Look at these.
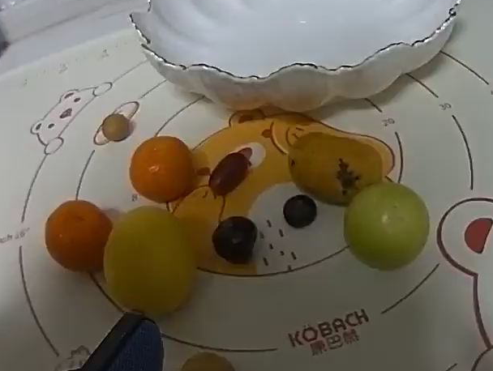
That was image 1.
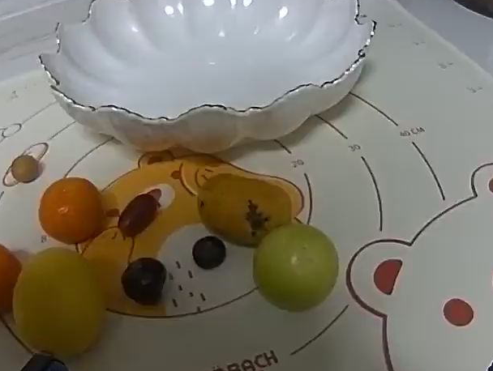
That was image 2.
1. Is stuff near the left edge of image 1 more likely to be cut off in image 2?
yes
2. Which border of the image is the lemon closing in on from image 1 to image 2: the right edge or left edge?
left edge
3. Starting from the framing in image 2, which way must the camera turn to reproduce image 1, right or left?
left
